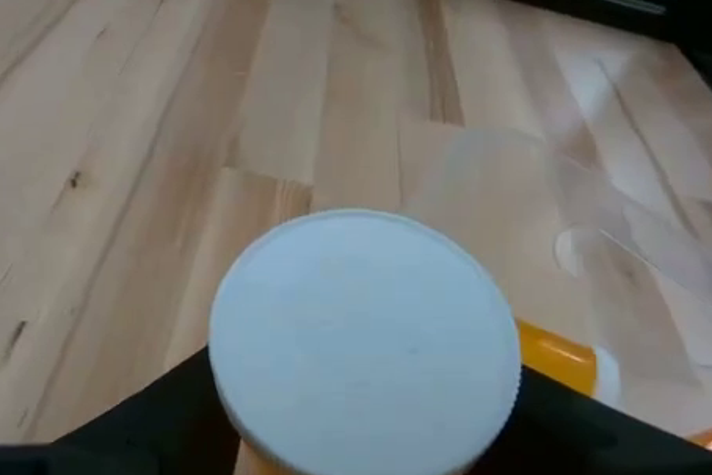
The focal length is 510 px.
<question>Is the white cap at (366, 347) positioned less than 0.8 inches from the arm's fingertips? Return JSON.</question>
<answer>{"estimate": false}</answer>
